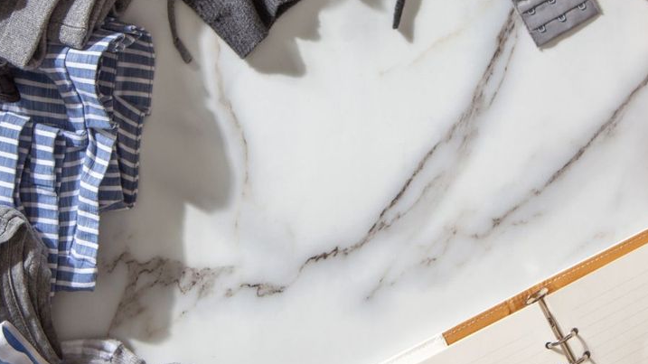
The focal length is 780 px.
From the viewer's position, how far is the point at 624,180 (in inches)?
31.0

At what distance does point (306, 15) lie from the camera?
831 millimetres

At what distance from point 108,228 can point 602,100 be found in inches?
21.0

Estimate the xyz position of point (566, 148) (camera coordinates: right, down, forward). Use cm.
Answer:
(25, -3, 79)

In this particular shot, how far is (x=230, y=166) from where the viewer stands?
830mm

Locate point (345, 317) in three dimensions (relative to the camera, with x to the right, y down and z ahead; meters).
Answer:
(0.02, 0.14, 0.81)

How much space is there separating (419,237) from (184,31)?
329 millimetres

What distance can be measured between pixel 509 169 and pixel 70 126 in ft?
1.48

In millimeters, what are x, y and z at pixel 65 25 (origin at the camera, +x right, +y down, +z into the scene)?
(-239, -144, 748)

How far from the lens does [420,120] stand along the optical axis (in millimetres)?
811

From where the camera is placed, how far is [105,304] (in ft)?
2.73

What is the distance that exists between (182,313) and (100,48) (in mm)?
281

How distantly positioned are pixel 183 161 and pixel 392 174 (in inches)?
8.7

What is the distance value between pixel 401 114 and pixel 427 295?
0.63 feet

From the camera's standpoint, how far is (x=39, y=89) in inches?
31.3

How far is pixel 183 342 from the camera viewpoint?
82 centimetres

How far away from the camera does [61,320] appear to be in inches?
32.8

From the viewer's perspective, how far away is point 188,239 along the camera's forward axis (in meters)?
0.83
